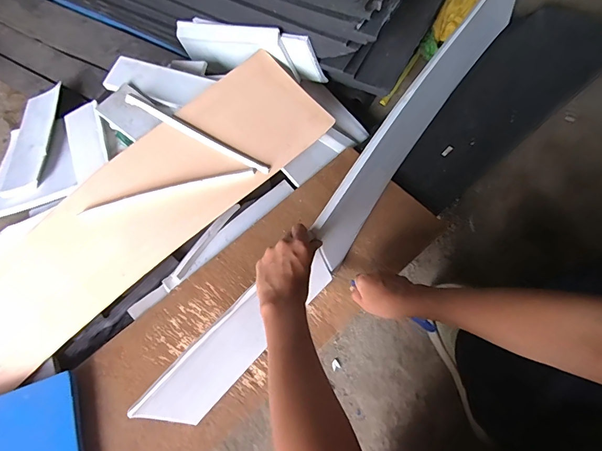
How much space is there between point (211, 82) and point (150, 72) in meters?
0.120

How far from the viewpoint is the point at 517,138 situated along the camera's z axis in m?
0.774

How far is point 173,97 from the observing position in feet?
2.386

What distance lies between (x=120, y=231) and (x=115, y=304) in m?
0.122

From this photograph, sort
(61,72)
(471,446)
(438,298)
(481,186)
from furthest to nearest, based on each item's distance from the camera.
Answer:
(61,72) → (481,186) → (471,446) → (438,298)

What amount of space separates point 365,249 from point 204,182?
0.279 metres

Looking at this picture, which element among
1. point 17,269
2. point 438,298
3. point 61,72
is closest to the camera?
point 438,298

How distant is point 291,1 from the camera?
0.639 meters

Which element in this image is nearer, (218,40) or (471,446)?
(471,446)

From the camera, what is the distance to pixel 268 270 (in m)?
0.449

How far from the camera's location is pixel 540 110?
0.792m

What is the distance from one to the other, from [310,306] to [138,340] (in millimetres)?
266

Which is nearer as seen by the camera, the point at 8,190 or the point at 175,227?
the point at 175,227

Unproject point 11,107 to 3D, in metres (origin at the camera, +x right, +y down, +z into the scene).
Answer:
(-0.666, -0.272, 0.922)

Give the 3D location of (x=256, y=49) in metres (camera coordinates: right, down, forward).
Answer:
(-0.081, -0.323, 0.733)

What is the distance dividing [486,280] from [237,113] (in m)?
0.526

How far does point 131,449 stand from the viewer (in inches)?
21.47

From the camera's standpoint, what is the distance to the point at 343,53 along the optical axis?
660 millimetres

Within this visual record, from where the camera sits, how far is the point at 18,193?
736 mm

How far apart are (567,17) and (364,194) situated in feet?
2.056

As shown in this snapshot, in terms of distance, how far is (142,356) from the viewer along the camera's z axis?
0.596m

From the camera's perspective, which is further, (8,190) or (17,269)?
(8,190)

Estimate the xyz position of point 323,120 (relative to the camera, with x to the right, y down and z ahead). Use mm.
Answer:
(38, -176, 673)
